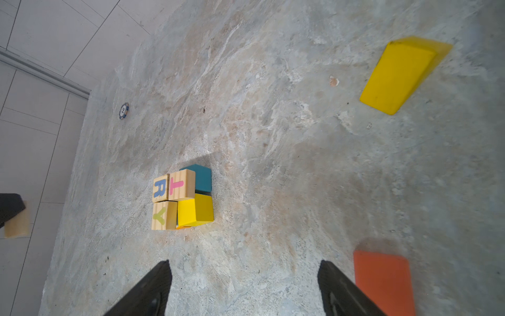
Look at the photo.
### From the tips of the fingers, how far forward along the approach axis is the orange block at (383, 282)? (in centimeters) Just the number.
1

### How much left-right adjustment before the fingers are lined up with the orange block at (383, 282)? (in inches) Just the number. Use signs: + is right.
4

